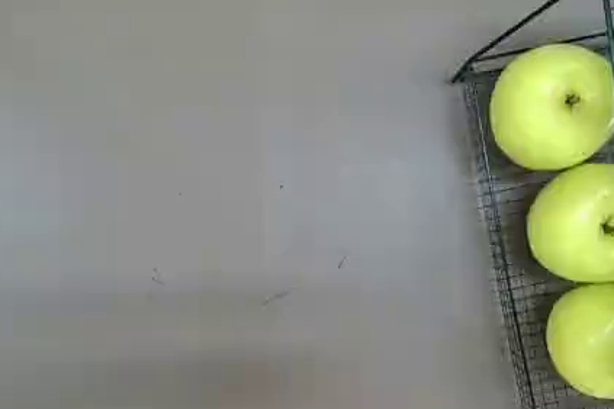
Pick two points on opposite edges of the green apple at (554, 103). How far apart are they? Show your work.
Real size: about 10.4 cm
Endpoints: (554, 45), (554, 168)
Apparent size = 168 - 45 = 123 px
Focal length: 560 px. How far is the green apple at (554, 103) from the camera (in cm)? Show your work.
Distance = focal length * real size / apparent size = 560 * 10.4 / 123 = 47.3 cm
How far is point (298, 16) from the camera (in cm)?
56.2
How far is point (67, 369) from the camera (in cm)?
58.1
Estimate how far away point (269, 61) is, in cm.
56.4
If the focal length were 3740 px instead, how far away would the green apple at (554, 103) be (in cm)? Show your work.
Distance = focal length * real size / apparent size = 3740 * 10.4 / 123 = 316.2 cm
